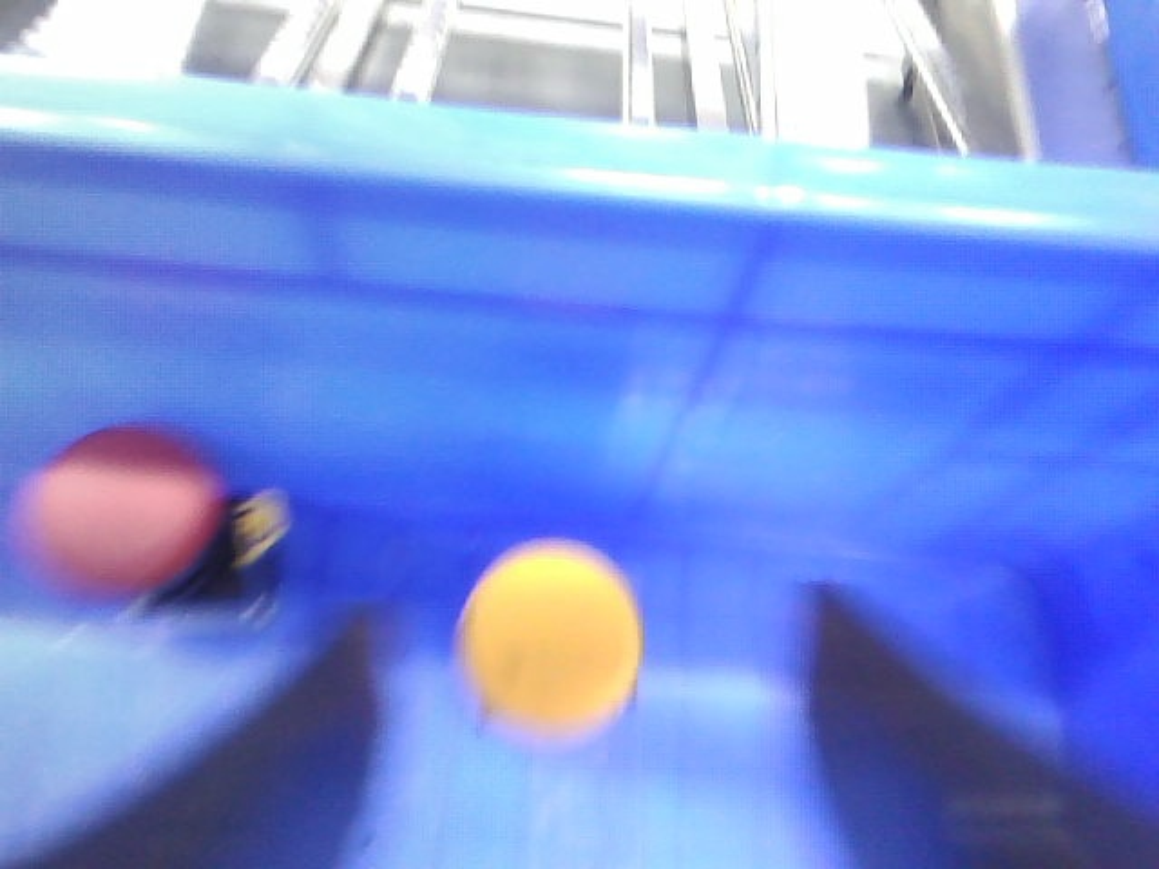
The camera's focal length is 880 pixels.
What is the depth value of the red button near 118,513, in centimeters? roughly 18.7cm
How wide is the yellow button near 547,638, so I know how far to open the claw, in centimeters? roughly 3.9cm
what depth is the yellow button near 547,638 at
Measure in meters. roughly 0.184m
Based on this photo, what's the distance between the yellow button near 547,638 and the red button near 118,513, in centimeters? roughly 9.4cm
